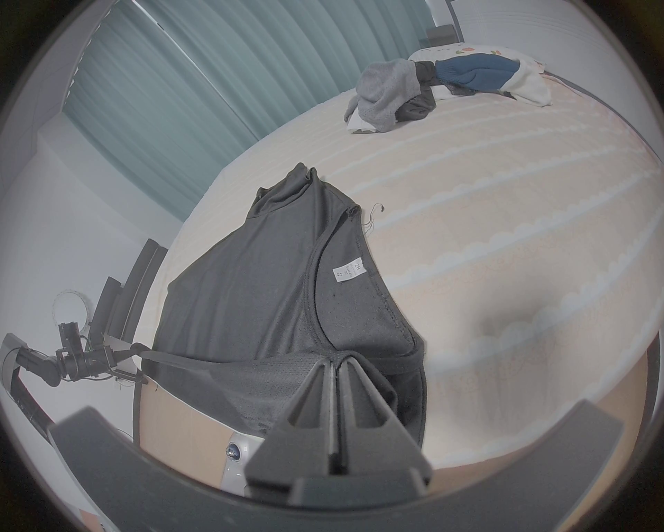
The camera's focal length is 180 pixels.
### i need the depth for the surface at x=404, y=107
Approx. 26.9 cm

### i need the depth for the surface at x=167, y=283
Approx. 51.1 cm

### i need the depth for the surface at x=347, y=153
Approx. 31.9 cm

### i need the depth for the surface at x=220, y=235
Approx. 41.9 cm

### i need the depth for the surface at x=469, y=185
Approx. 16.3 cm

